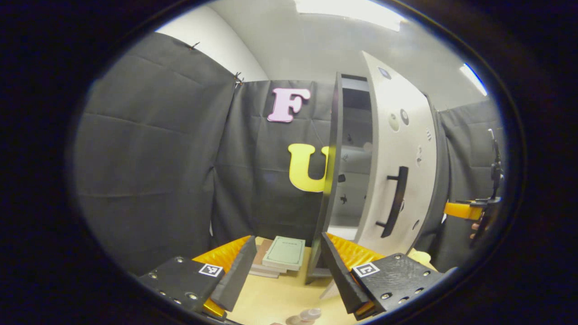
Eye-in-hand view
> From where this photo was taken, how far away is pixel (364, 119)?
714 mm
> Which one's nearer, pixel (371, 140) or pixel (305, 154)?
pixel (371, 140)
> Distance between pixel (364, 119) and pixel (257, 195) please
885 mm
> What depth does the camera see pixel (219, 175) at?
1038 mm
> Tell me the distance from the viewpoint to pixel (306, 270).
557 mm
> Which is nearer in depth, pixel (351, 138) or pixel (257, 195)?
pixel (351, 138)
